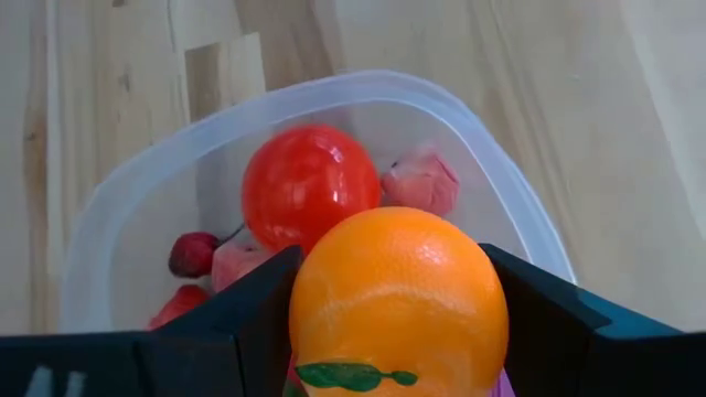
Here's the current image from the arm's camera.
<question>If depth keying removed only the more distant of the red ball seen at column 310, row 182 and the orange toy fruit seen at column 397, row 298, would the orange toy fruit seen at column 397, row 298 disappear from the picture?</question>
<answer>no</answer>
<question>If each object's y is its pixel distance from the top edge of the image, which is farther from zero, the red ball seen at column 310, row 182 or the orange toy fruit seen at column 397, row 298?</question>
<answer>the orange toy fruit</answer>
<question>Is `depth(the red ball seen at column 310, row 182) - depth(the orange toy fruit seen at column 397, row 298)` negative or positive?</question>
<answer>positive</answer>
